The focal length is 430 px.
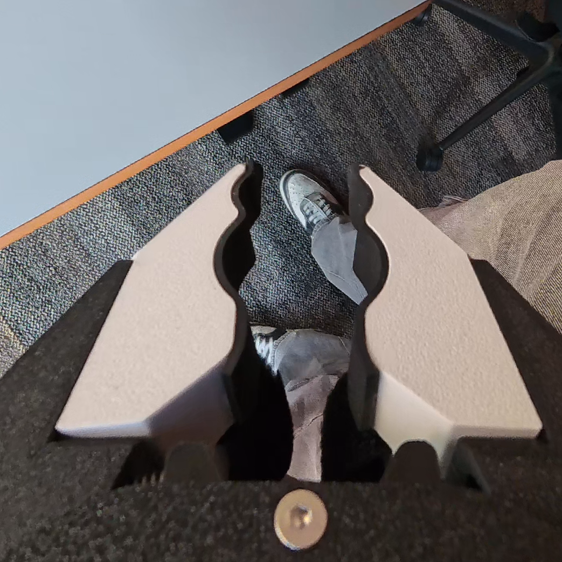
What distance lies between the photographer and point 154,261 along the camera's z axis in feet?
0.317

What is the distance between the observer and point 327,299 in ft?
3.547

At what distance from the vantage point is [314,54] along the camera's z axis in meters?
0.302

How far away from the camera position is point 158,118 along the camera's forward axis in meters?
0.293

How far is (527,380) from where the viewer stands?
0.232 feet

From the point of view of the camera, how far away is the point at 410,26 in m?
1.057

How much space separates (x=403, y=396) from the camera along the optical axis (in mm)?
70

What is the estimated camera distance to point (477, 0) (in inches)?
42.41

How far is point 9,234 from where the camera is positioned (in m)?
0.288
